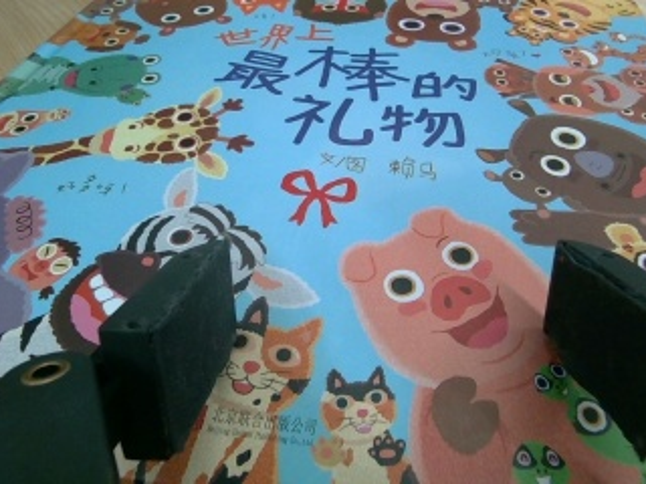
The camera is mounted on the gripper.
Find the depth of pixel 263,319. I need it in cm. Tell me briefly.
Pixel 263,319 appears at a camera distance of 10.7 cm.
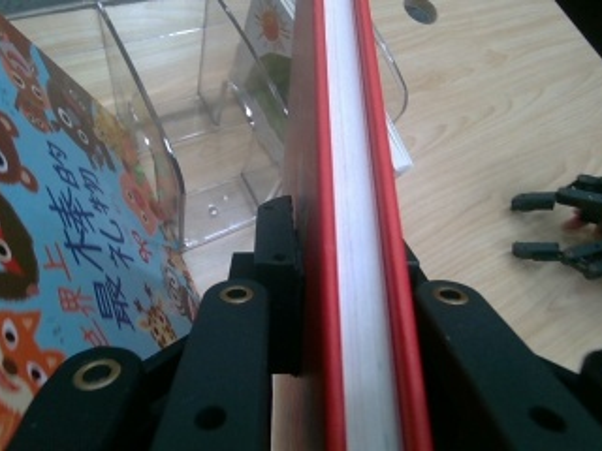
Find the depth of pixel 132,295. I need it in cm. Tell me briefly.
Pixel 132,295 appears at a camera distance of 20.1 cm.
